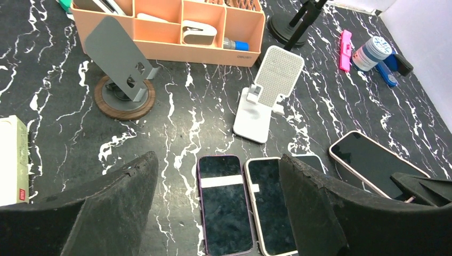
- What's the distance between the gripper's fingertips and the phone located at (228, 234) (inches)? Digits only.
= 8.7
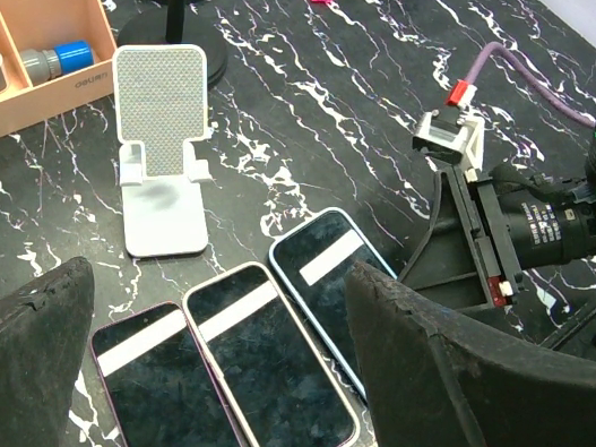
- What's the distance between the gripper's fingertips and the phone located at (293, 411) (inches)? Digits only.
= 9.2
